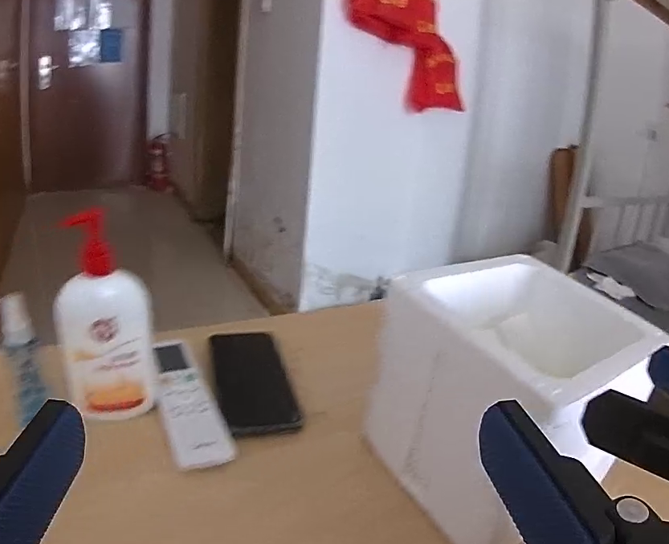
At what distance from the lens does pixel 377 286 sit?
2078 mm

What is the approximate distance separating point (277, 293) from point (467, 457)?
1.816m

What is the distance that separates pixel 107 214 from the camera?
317.8 cm

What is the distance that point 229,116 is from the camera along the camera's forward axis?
281.7 centimetres

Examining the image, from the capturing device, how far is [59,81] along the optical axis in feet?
10.622

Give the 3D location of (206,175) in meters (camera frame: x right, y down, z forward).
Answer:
(-0.800, -0.606, 2.990)

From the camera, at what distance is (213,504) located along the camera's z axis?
0.349 m

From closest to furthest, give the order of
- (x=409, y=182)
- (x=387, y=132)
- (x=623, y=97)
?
(x=387, y=132) < (x=409, y=182) < (x=623, y=97)

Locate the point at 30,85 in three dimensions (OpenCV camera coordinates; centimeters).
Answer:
(-233.4, -146.6, 312.9)

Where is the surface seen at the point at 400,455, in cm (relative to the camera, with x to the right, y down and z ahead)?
(5.7, 15.1, 38.8)

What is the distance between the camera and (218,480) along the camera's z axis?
14.67 inches

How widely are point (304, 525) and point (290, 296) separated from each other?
166.0 cm

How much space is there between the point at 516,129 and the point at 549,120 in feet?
0.828

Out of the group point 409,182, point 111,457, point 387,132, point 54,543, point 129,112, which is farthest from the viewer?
point 129,112

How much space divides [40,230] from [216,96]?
1.434 metres

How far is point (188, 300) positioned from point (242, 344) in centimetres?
177.6

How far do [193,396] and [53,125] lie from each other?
149.81 inches

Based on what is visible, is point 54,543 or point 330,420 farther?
point 330,420

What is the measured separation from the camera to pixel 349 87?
165.0cm

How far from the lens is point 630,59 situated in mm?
2009

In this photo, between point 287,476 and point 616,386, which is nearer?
point 616,386

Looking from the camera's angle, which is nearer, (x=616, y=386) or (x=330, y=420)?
(x=616, y=386)

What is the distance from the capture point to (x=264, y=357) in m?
0.525
